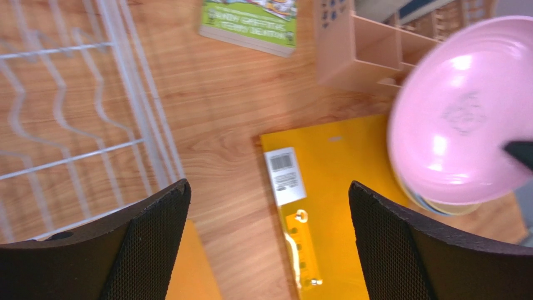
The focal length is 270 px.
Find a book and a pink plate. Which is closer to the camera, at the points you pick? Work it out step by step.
Book: pixel (248, 23), depth ≈ 35.7 cm
Pink plate: pixel (463, 108), depth ≈ 29.7 cm
Compare the depths: 29.7 < 35.7
Closer: pink plate
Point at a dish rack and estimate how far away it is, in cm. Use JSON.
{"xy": [89, 156], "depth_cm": 28.9}
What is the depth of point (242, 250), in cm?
34.0
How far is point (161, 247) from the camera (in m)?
0.11
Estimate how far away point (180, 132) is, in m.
0.33
